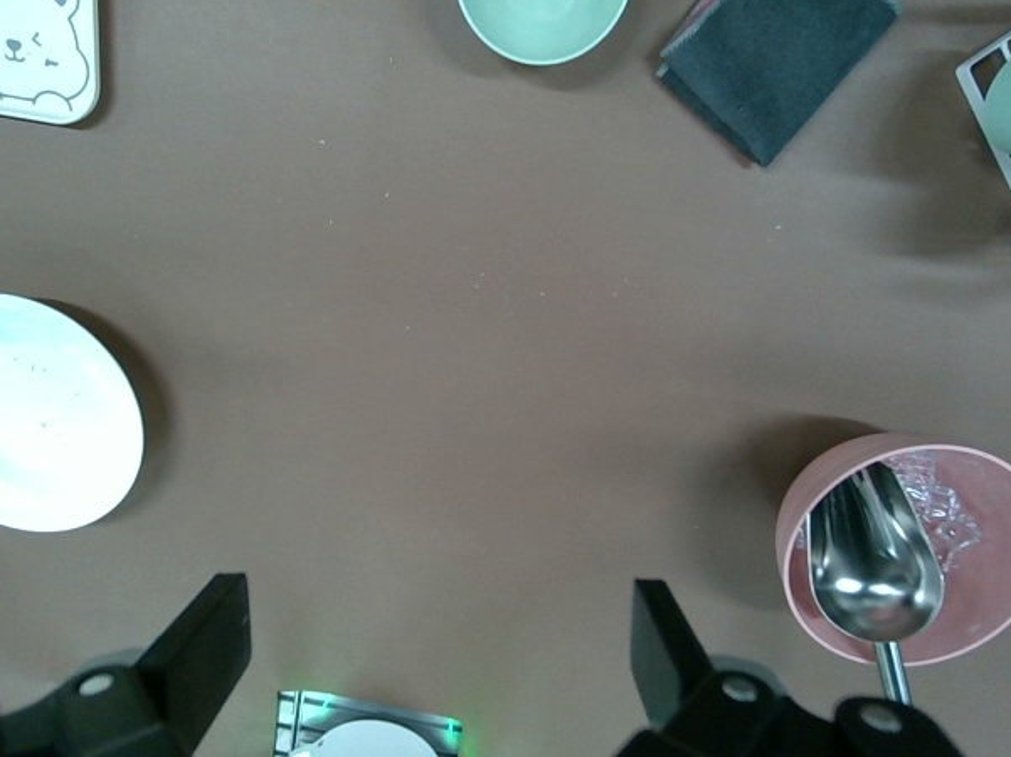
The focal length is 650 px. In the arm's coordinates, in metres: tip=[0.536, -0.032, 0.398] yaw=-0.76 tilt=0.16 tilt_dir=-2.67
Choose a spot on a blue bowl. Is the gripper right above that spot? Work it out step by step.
Blue bowl: pixel (542, 7)
Going straight down, the gripper lands at: (496, 301)
Gap right in the image ~ 0.036 m
Gap up in the image ~ 0.223 m
Image right, in the arm's axes = (cos(yaw), sin(yaw)) = (cos(-0.76), sin(-0.76)) = (0.725, -0.689)
Image up, in the arm's axes = (-sin(yaw), cos(yaw)) = (0.689, 0.725)
Move = gap right * image right + gap up * image up = 0.036 * (0.725, -0.689) + 0.223 * (0.689, 0.725) = (0.180, 0.137) m
Target = tip + move = (0.536, -0.032) + (0.180, 0.137) = (0.716, 0.105) m
Length of the move = sqrt(0.180**2 + 0.137**2) = 0.226 m
Lined up (within 0.02 m)? 0.226 >= 0.02, so no
